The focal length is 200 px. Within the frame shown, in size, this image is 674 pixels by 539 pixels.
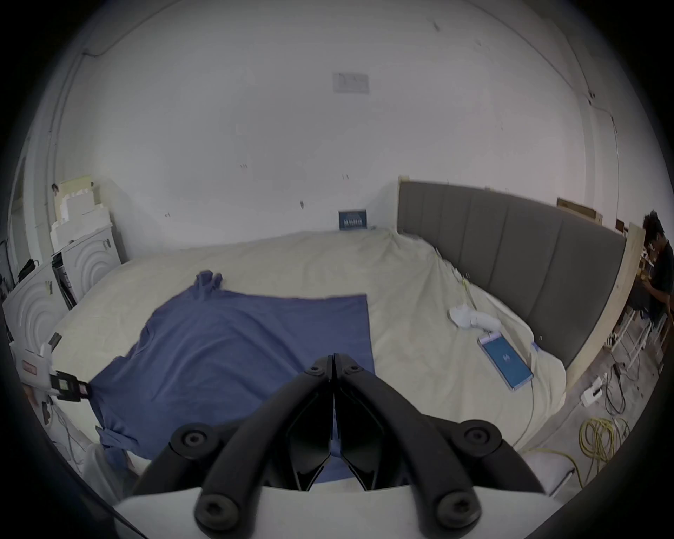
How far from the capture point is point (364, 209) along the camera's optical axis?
3.996 feet

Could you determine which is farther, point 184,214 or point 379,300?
point 184,214

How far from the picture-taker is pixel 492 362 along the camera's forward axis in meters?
0.296

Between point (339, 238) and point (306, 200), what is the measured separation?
1.128 feet

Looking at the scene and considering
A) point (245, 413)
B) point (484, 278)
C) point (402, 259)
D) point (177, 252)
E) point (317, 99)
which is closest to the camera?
point (245, 413)

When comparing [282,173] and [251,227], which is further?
[251,227]

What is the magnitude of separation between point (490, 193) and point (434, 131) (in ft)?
3.144

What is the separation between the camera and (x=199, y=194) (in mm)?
1024

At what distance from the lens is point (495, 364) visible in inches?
11.44

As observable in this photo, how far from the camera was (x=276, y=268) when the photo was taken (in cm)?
72.6

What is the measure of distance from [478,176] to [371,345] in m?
1.563

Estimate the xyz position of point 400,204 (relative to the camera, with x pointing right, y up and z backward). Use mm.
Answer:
(366, 383, -1082)

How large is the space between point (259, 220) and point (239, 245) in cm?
21.8

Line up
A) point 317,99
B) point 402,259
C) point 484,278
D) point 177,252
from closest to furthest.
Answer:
point 484,278, point 402,259, point 317,99, point 177,252

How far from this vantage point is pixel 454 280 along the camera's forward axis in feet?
1.792

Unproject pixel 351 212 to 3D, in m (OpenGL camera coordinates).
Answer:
(0.092, 0.359, -1.217)

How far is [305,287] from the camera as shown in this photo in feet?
1.964

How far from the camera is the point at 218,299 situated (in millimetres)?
538

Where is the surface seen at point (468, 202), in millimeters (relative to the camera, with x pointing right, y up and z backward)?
(417, 215, -523)

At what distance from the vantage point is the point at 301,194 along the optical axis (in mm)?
1132

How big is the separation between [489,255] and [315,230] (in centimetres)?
99.0

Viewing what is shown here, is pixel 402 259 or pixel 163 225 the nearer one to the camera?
pixel 402 259

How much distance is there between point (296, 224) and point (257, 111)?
765 mm
